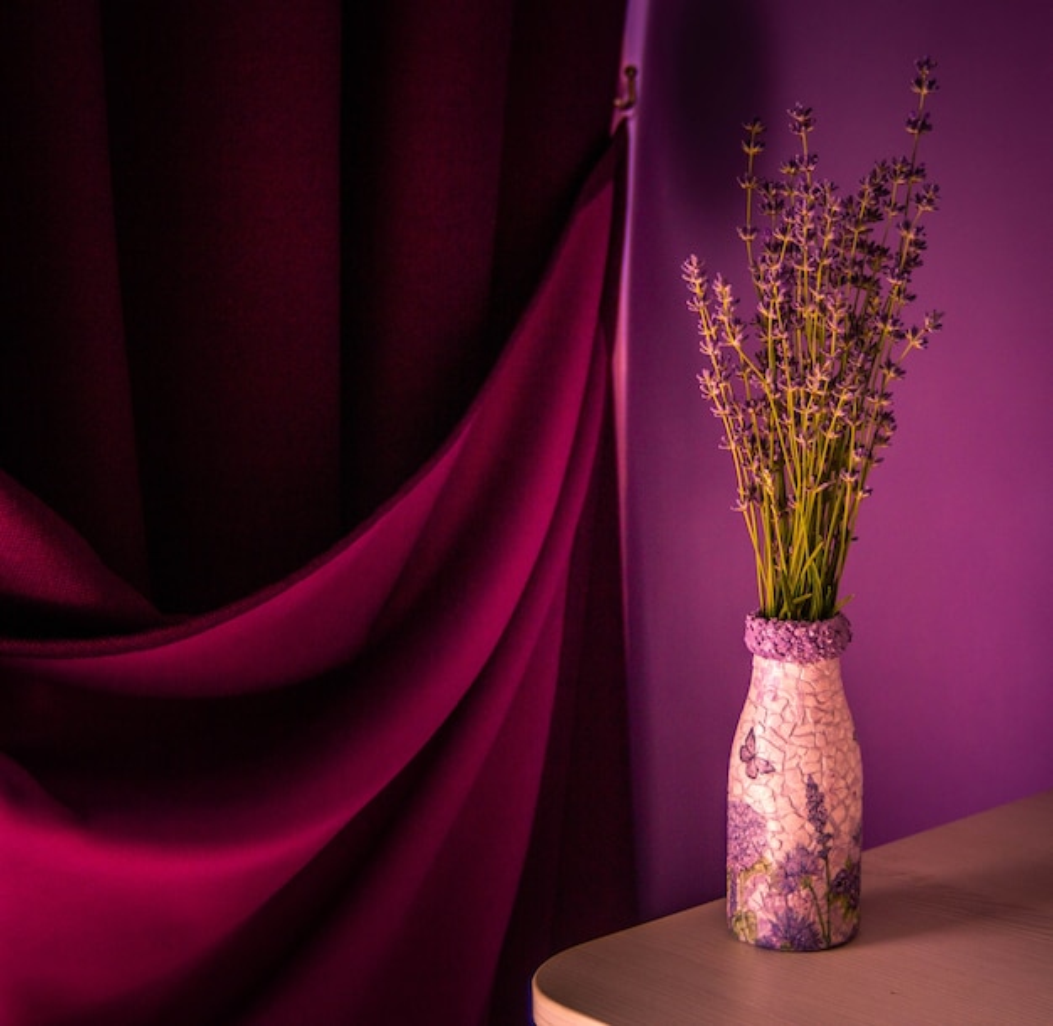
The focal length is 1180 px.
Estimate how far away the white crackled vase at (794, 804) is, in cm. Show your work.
Edges: (794, 621), (794, 951)
Real size ≈ 26.5 cm
Size in the image = 951 − 621 = 330 px
Distance = focal length × real size ÷ size in the image = 1180 × 26.5 ÷ 330 = 94.8 cm
